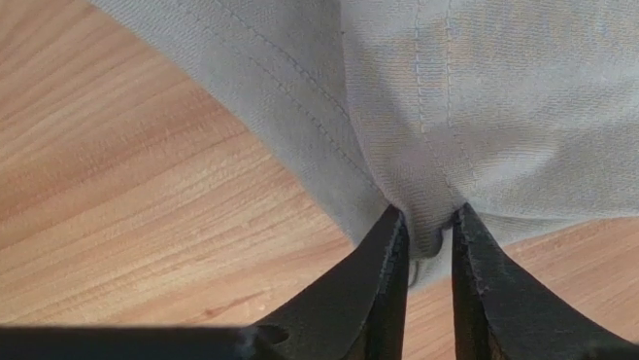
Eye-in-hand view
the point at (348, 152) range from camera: 16 centimetres
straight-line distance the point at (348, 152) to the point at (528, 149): 5 centimetres
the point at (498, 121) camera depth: 15 centimetres
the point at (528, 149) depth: 15 centimetres
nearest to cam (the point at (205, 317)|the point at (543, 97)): the point at (543, 97)
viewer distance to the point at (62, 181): 18 centimetres
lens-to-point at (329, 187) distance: 16 centimetres
